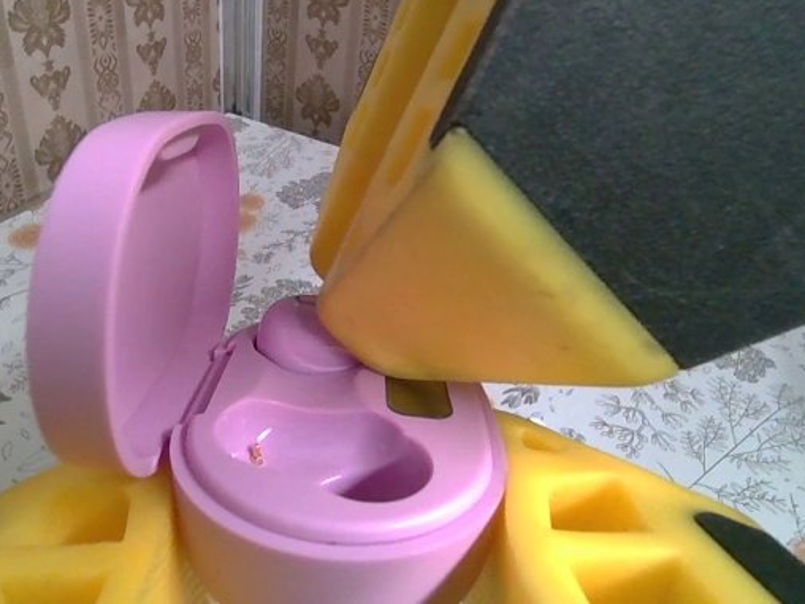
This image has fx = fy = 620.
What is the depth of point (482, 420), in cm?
7.5
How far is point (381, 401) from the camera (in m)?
0.078
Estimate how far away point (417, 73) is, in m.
0.106
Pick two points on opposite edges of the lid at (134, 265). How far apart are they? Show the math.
True span ≈ 3.7 cm
Edge pixels: (106, 466), (156, 113)
Span in the image = √((156 − 106)² + (466 − 113)²) = 357 px
